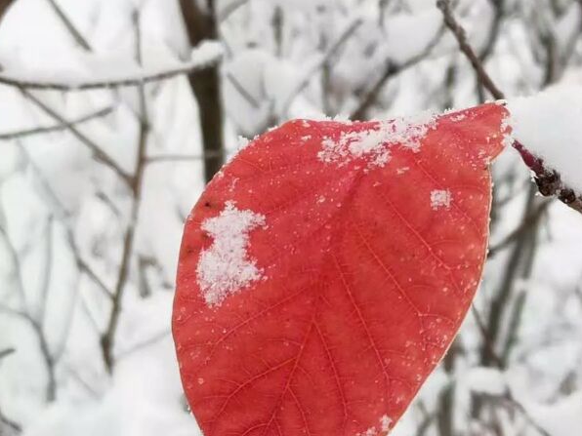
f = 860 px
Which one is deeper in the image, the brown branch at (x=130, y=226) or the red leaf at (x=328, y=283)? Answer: As for the red leaf at (x=328, y=283) and the brown branch at (x=130, y=226), the farther away is the brown branch.
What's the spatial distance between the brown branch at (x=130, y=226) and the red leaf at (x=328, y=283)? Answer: The distance from the brown branch at (x=130, y=226) to the red leaf at (x=328, y=283) is 31.3cm.
